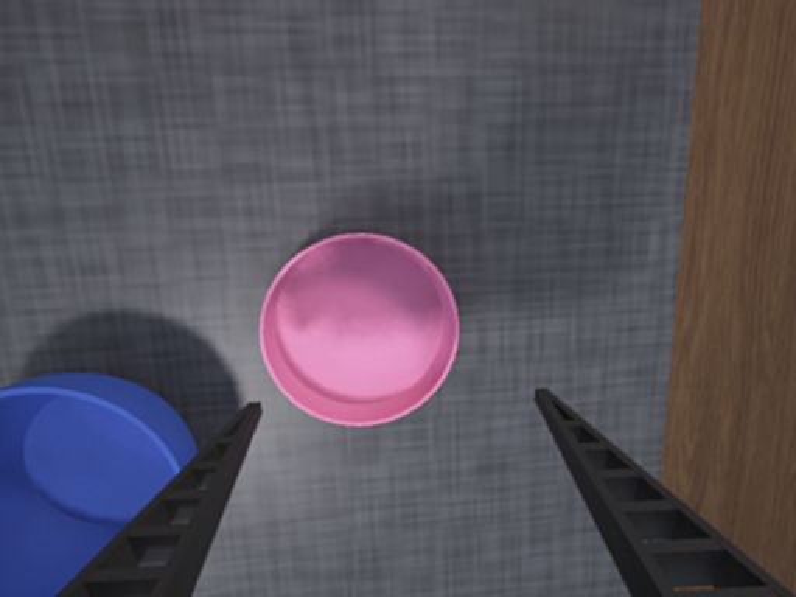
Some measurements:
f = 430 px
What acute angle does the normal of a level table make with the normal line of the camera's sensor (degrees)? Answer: 12°.
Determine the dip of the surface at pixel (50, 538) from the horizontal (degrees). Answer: 60°.
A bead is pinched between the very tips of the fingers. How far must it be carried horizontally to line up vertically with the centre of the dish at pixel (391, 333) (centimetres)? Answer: 1.9 cm.
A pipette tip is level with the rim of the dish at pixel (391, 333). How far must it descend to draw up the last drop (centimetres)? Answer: 1.3 cm.
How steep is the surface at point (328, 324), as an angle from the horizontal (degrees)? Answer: 0°.
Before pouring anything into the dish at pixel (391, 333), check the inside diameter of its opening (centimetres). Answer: 7.8 cm.
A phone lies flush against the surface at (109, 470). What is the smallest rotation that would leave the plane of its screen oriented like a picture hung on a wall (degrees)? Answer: 90°.
